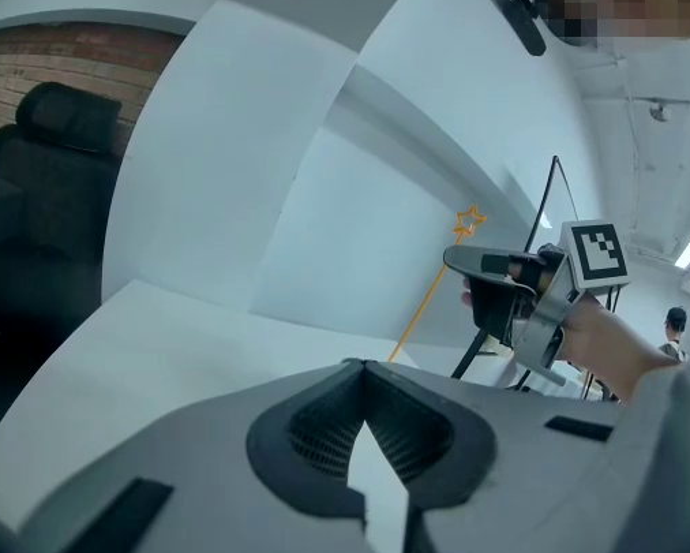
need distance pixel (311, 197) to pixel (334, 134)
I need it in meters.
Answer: Approx. 0.214 meters.
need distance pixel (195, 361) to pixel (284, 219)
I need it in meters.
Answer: Approx. 0.454 meters.
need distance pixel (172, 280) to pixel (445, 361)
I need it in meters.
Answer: Approx. 1.389 meters.
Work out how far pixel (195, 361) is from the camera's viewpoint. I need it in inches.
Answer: Approx. 11.9 inches.
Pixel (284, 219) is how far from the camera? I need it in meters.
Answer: Approx. 0.614 meters.
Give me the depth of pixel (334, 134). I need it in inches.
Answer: Approx. 22.1 inches.
